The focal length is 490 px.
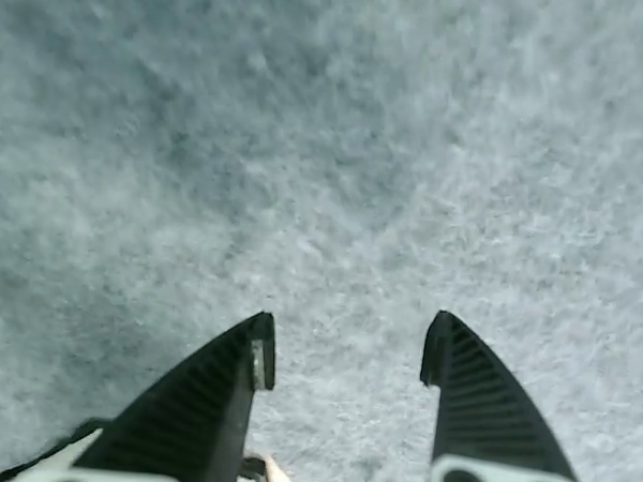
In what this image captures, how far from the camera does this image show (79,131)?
0.137 meters

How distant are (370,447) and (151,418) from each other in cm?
12.2

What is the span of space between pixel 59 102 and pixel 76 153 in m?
0.014

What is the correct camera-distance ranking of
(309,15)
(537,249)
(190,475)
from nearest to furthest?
1. (190,475)
2. (309,15)
3. (537,249)

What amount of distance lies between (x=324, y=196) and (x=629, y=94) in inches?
3.41

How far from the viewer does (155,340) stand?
168mm

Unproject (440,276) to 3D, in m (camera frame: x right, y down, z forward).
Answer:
(0.038, 0.011, 0.155)

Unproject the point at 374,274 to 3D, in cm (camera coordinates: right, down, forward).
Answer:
(1.7, 1.1, 15.5)

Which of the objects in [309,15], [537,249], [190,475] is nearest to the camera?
[190,475]

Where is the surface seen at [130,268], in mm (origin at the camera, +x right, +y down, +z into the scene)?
(-61, 9, 156)

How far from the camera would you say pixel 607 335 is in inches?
6.46

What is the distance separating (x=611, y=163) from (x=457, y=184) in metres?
0.043

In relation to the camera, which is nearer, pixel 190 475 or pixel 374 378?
pixel 190 475

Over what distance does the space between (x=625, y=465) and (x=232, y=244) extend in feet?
0.575

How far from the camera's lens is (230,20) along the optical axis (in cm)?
12.4

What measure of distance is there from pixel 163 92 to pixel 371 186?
0.207 feet

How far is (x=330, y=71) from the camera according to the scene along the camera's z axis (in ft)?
0.422

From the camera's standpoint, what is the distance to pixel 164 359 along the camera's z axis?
0.172 m

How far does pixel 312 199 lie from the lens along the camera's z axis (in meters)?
0.144

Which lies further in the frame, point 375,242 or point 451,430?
point 375,242

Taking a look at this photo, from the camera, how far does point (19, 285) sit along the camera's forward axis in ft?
0.523

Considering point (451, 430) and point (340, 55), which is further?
point (340, 55)

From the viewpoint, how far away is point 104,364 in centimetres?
17.3
